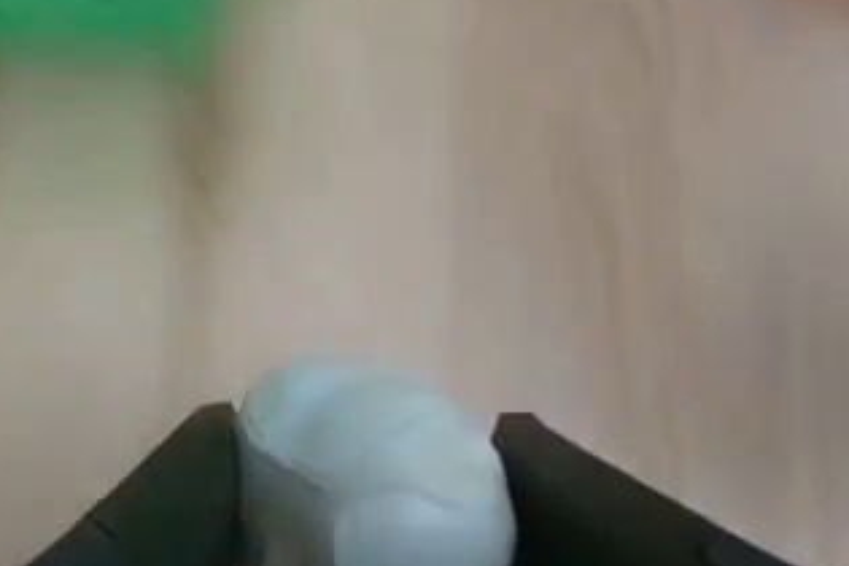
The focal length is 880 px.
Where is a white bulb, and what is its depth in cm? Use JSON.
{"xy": [378, 508], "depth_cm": 8.3}
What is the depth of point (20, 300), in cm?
16.0
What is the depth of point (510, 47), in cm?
18.3
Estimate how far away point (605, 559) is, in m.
0.07
